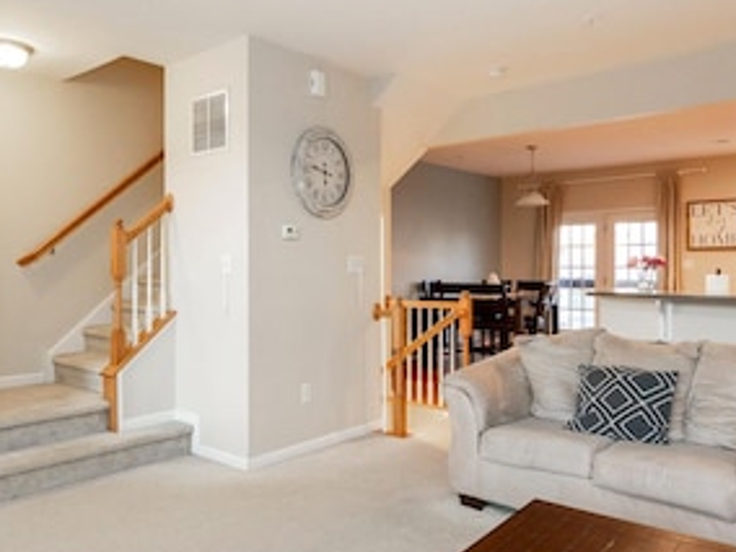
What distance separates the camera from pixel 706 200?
891 centimetres

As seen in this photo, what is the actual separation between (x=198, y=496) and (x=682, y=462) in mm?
2412

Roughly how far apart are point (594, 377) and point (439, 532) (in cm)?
115

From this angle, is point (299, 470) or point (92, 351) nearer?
point (299, 470)

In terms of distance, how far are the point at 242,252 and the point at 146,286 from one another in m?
1.15

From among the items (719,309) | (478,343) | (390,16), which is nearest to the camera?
(390,16)

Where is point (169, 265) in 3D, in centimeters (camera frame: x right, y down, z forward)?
(-143, -7, 454)

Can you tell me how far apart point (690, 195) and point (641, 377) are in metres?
6.33

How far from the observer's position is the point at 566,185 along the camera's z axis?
10.1 metres

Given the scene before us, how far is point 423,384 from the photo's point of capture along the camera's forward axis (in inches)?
256

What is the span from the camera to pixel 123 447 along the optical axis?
3.97 m

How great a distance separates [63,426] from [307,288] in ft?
5.88

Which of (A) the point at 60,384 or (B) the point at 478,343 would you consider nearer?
(A) the point at 60,384

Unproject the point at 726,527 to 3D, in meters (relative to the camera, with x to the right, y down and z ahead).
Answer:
(1.44, 1.03, 2.88)

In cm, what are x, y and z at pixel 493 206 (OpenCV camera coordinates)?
(191, -111, 1076)

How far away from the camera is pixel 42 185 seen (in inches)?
196

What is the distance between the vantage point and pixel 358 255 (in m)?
4.97

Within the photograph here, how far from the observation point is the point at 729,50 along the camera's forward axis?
178 inches

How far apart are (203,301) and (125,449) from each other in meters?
1.06

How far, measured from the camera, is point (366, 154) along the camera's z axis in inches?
199

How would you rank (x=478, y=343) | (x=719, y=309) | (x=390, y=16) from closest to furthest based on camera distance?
(x=390, y=16)
(x=719, y=309)
(x=478, y=343)

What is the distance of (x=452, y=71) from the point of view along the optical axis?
4.92m

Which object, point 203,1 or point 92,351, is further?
point 92,351
